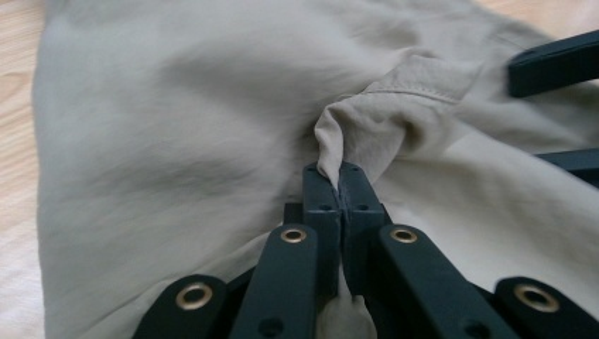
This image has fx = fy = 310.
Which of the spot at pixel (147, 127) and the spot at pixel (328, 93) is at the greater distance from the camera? The spot at pixel (328, 93)
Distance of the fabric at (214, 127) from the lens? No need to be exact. 110 mm
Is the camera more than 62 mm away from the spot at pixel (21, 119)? Yes
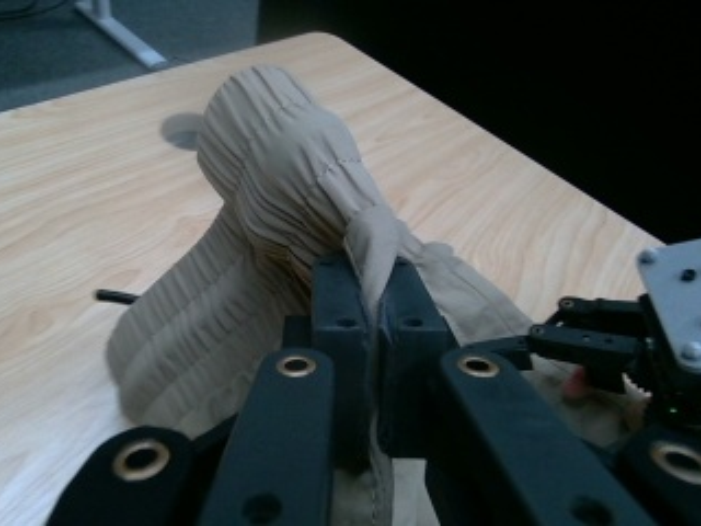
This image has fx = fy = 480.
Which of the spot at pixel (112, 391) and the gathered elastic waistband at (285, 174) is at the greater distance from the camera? The spot at pixel (112, 391)
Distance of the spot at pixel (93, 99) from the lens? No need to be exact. 360 mm
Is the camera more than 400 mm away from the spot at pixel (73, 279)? No
